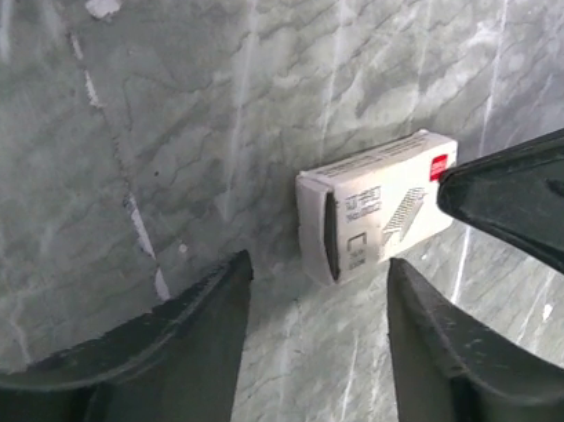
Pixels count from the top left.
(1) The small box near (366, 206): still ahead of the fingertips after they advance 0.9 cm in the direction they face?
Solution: yes
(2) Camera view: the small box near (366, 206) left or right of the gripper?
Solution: right
